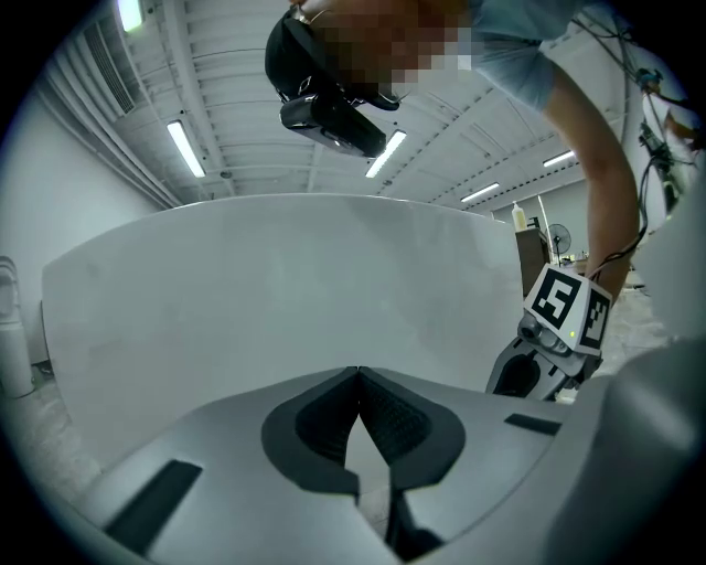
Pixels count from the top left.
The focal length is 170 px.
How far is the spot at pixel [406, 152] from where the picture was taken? 8.6 ft
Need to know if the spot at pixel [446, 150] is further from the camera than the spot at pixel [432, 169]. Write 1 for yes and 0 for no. 0
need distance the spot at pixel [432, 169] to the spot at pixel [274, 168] 10.9 ft
